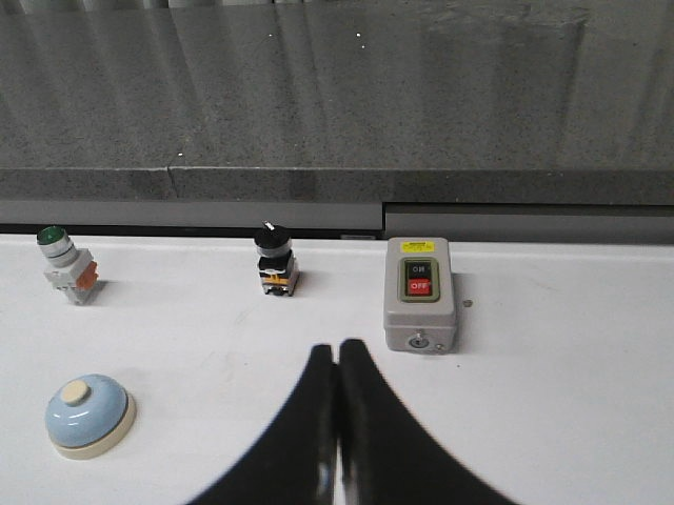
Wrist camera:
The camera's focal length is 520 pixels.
What is the Euclidean distance between the surface at (286,51) and the surface at (35,418)? A rough figure will do.

603 millimeters

Can you see whether the surface at (407,117) or the surface at (35,418) is farther from the camera?

The surface at (407,117)

What is the true 3D distance from the surface at (407,117) to the surface at (672,188)? A rough figure will do.

271 millimeters

What's the camera's distance to the surface at (52,205)? A rough figure will do.

613 millimeters

what's the real distance the surface at (653,336) to the surface at (332,209)
A rough figure will do.

320 millimeters

